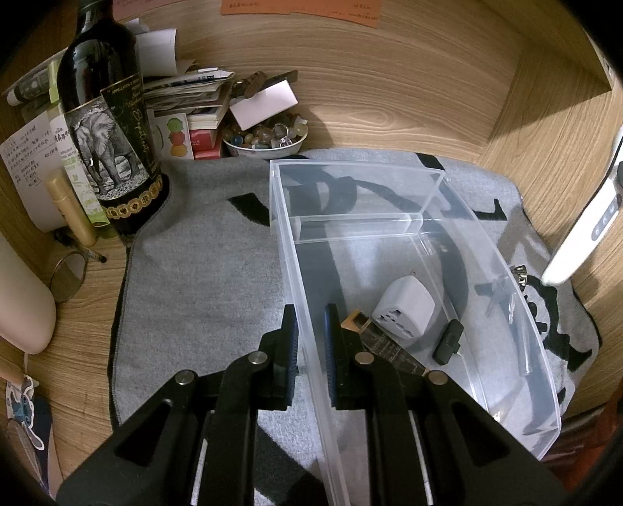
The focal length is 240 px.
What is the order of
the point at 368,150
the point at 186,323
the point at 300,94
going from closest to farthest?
the point at 186,323 → the point at 300,94 → the point at 368,150

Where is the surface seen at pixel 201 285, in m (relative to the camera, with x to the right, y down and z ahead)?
(-0.089, 0.027, 0.178)

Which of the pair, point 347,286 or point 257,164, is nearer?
point 347,286

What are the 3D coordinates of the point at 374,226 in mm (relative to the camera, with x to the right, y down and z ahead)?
(64, -25, 232)

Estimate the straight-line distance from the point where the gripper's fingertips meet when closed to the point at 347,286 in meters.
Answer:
0.071

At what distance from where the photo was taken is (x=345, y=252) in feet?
0.706

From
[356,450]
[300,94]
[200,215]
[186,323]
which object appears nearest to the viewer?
[356,450]

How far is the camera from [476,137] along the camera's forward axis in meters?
0.374

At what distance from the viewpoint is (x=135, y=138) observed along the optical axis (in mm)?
129

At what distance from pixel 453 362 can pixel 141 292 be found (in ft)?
0.888

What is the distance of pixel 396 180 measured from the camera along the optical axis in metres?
0.193

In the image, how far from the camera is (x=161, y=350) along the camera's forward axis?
0.464ft

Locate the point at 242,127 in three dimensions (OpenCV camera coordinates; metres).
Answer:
(-0.077, -0.140, 0.235)

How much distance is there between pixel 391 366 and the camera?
0.231 ft

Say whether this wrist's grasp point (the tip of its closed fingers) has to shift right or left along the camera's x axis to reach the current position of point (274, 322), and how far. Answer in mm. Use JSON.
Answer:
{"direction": "left", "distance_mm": 27}

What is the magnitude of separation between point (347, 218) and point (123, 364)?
0.775 feet

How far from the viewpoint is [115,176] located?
0.130 m

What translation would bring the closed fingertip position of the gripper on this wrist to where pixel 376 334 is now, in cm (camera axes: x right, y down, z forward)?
(4.7, 2.4, 2.7)

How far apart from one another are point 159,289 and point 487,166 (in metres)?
0.608

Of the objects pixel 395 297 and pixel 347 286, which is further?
pixel 347 286

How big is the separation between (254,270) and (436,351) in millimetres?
165

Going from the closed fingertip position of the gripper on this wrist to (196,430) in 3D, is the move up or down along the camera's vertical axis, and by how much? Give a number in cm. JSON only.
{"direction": "down", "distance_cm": 1.7}

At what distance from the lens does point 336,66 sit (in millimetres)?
258

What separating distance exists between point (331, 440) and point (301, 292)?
69 mm

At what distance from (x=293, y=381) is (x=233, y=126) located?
26.9 cm

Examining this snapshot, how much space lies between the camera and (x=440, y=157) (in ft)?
1.183
